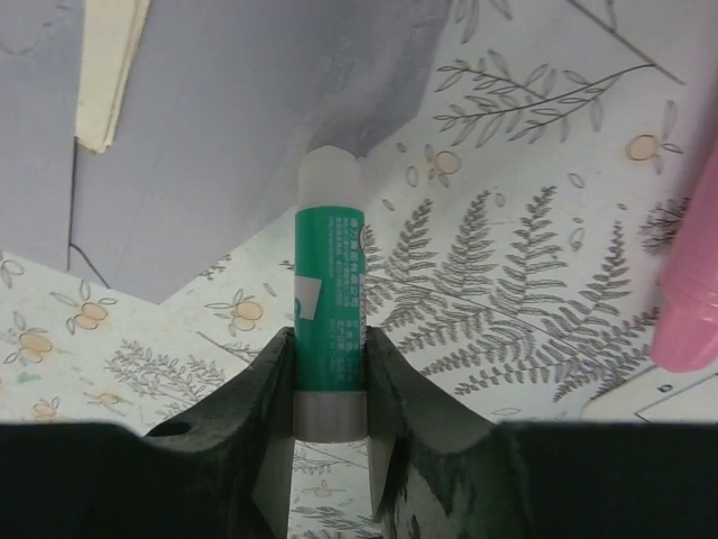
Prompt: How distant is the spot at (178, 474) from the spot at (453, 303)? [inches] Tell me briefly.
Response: ~5.8 inches

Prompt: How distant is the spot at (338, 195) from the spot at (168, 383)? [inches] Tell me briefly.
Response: ~5.3 inches

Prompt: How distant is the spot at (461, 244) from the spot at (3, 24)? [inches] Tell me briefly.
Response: ~5.6 inches

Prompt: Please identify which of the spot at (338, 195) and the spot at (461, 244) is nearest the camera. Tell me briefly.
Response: The spot at (338, 195) sits closer.

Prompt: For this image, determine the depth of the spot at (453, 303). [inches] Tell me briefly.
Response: Its depth is about 7.2 inches.

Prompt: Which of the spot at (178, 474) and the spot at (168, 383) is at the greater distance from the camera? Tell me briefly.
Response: I'd go with the spot at (168, 383).

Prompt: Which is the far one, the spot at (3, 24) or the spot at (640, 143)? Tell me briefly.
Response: I think the spot at (640, 143).

